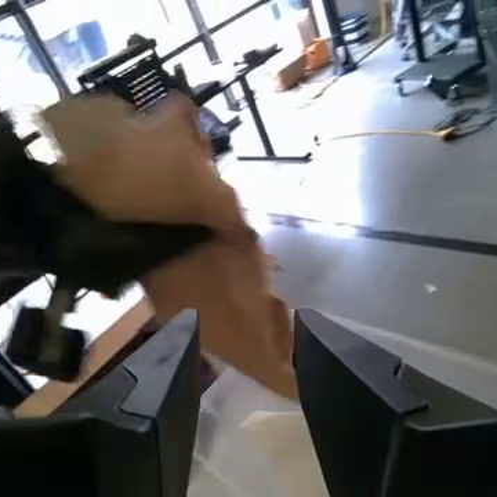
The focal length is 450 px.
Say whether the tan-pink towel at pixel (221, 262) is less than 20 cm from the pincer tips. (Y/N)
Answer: Y
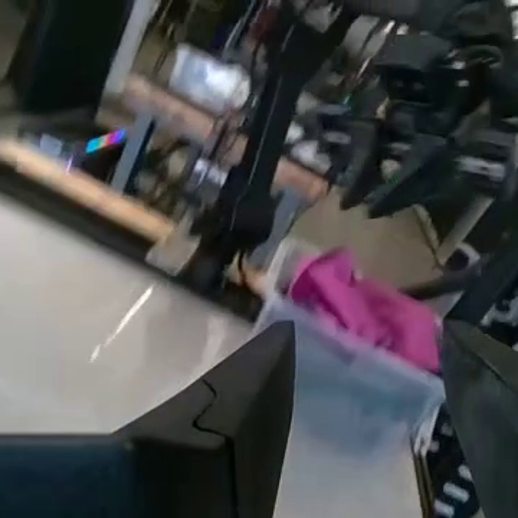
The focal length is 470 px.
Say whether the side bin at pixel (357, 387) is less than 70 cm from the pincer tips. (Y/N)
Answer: Y
